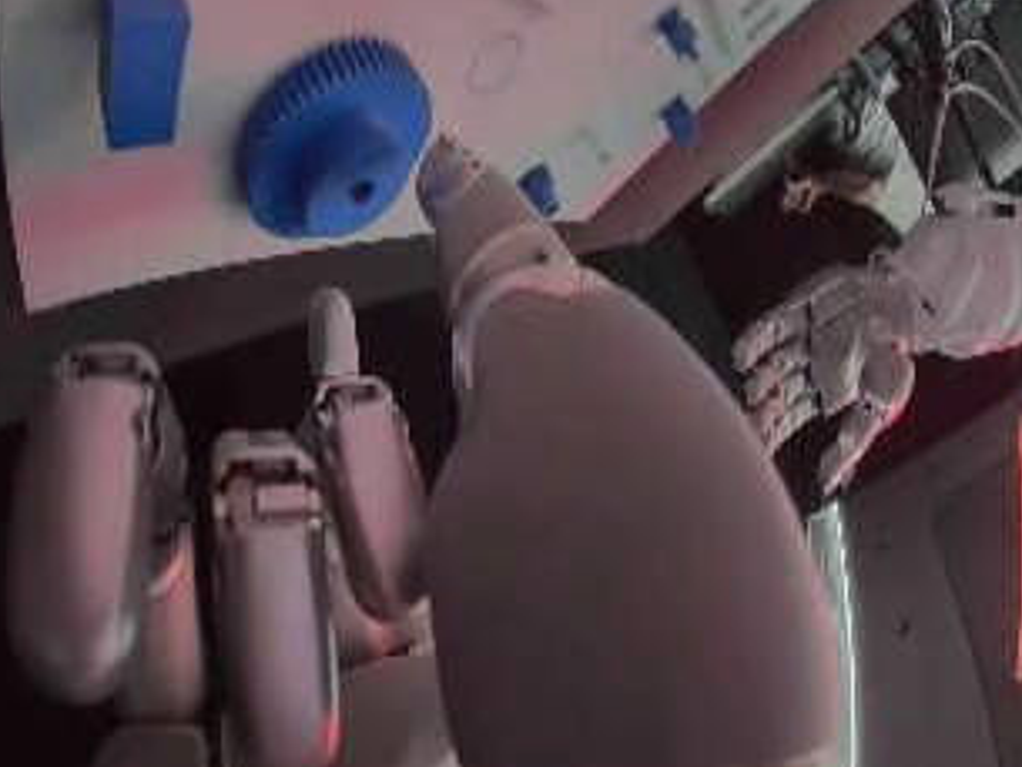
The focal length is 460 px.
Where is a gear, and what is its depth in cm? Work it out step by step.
Position in the image: (340, 138)
Edges: (253, 220), (410, 63)
Span in pixels = √((410 - 253)² + (220 - 63)²) = 222 px
Physical span ≈ 5.7 cm
Depth = focal length × physical span / span in pixels = 460 × 5.7 / 222 = 11.8 cm
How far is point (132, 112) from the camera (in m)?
0.06
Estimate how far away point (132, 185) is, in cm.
10.2
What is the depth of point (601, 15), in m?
0.15
